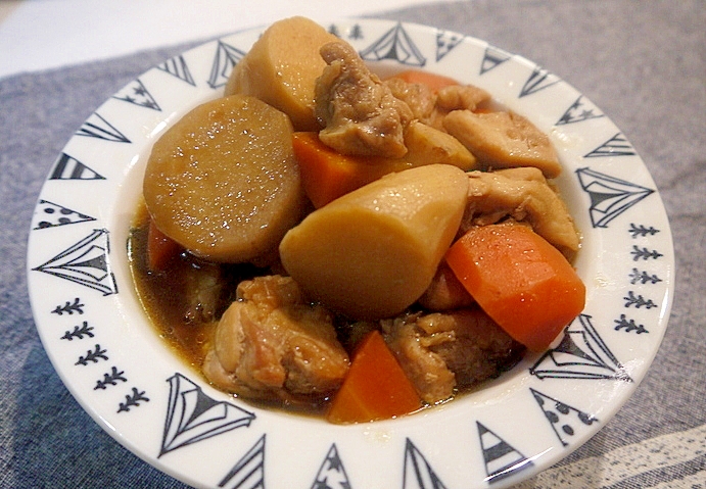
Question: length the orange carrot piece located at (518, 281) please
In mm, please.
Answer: 43 mm

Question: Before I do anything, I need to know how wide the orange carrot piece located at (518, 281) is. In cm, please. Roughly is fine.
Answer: 3 cm

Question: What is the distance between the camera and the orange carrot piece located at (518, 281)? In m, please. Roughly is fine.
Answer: 0.27 m

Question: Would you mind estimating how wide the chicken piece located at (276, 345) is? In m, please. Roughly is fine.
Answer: 0.04 m

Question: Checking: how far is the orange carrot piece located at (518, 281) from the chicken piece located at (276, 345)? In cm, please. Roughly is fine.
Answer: 8 cm

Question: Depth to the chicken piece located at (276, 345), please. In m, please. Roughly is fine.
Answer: 0.27 m

